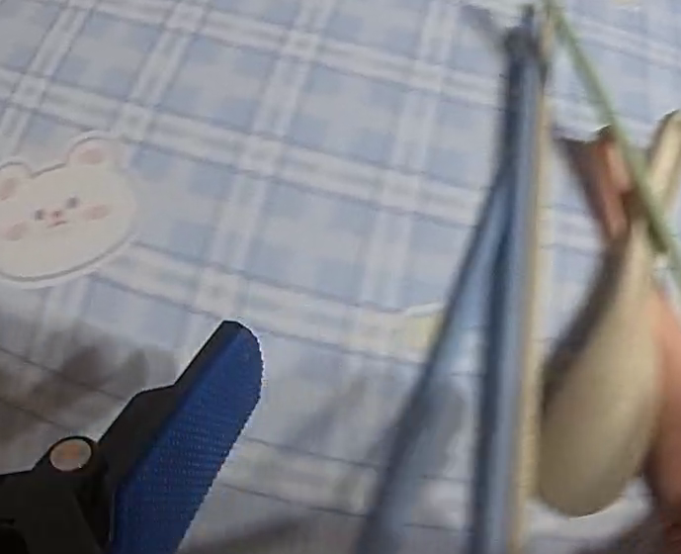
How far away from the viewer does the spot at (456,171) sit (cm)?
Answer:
That's 21.2 cm.
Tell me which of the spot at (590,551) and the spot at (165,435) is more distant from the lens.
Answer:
The farther one is the spot at (590,551).
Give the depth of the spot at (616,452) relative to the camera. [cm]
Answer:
16.7 cm or so.
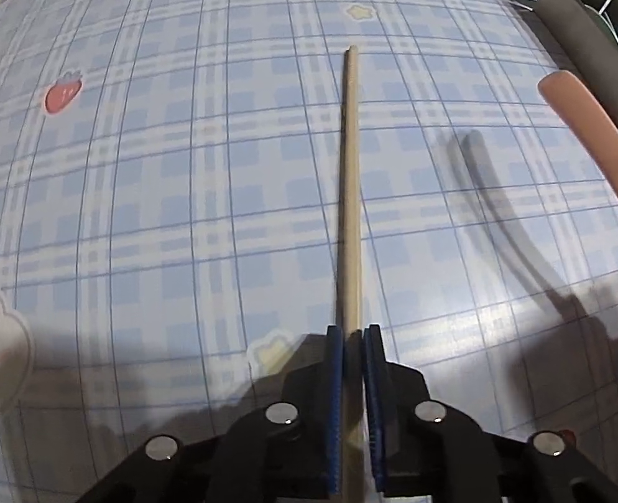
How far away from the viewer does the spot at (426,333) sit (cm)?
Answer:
That's 13.2 cm.
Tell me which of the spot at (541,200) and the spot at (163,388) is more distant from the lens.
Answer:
The farther one is the spot at (541,200).
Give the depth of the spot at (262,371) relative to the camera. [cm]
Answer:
12.6 cm or so.
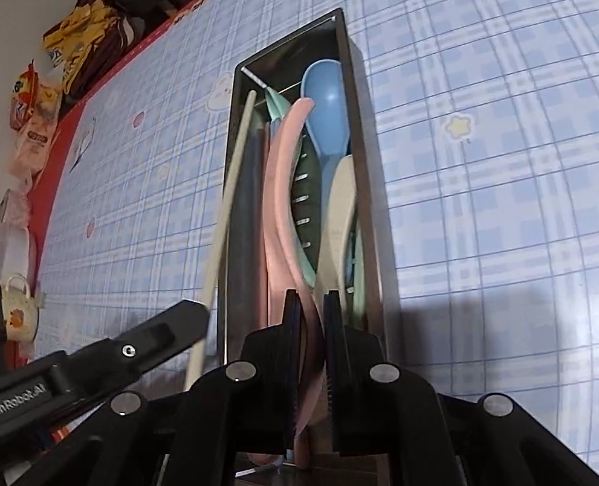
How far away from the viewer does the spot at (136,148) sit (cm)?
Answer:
That's 41.9 cm.
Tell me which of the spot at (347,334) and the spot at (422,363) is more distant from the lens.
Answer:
The farther one is the spot at (422,363).
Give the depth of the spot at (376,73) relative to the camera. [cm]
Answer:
23.0 cm or so.
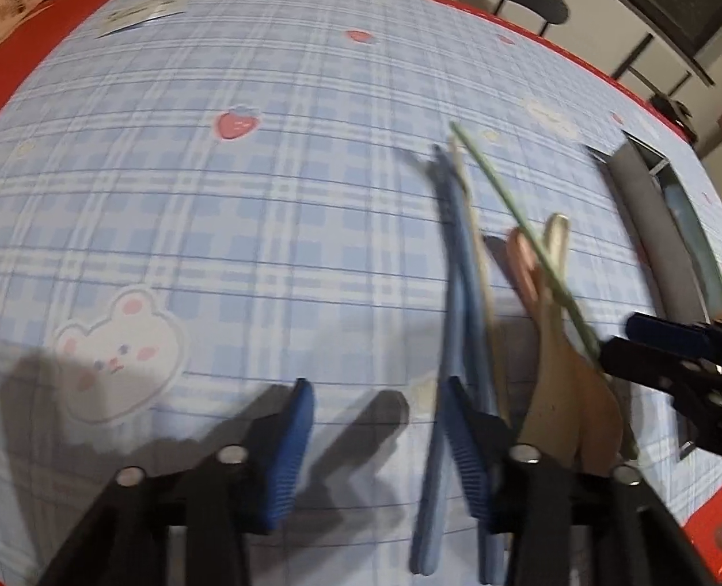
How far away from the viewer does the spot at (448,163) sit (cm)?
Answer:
That's 20.3 cm.
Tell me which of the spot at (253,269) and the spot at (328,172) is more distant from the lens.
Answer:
The farther one is the spot at (328,172).
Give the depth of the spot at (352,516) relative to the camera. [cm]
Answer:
11.7 cm or so.
